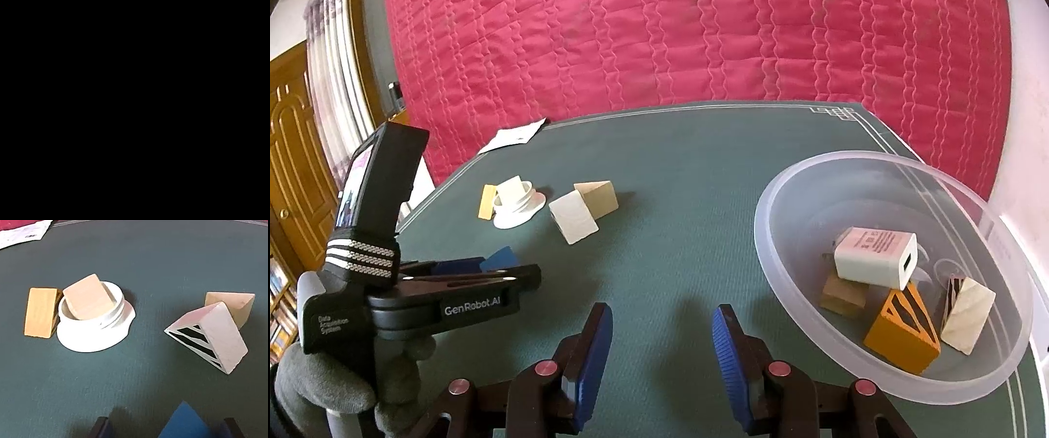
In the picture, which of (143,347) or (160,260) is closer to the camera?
(143,347)

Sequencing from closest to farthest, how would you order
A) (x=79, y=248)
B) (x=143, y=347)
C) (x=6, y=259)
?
1. (x=143, y=347)
2. (x=79, y=248)
3. (x=6, y=259)

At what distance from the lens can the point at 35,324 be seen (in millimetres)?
182

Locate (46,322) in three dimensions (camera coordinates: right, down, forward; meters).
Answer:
(-0.073, -0.007, 0.179)

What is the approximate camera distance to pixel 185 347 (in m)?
0.160

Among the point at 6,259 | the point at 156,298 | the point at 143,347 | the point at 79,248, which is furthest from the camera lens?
the point at 6,259

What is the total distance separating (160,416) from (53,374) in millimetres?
82

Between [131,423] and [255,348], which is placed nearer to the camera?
[131,423]

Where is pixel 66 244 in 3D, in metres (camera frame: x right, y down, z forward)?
(-0.106, -0.131, 0.324)

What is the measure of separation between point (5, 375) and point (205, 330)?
0.152 meters

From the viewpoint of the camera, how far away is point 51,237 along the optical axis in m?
0.362

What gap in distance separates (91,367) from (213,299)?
0.323ft

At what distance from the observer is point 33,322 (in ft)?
0.598

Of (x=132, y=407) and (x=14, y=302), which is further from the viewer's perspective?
(x=14, y=302)

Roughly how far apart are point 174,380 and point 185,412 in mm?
37

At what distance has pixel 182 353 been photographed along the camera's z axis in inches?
6.15

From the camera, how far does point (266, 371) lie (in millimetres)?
138

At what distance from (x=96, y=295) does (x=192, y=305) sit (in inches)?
3.22

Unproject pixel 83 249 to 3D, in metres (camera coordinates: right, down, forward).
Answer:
(-0.073, -0.111, 0.299)

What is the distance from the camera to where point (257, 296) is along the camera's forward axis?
0.651 feet

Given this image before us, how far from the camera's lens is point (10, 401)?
14.1cm

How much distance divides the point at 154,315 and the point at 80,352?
6.6 cm

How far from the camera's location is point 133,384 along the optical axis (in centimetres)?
14.2
